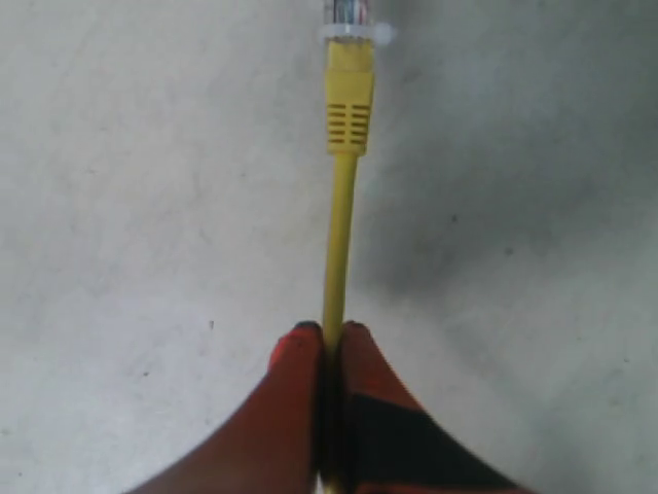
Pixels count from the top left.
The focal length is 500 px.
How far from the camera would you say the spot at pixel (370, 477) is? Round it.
Roughly 6 cm.

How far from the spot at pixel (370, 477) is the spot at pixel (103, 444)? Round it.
Roughly 12 cm.

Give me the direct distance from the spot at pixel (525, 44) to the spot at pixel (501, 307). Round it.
Roughly 7 cm.

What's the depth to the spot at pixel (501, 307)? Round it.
Roughly 15 cm.

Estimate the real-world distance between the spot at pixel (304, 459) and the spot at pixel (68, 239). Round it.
Roughly 11 cm.

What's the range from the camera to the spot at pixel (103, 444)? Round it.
Roughly 16 cm.

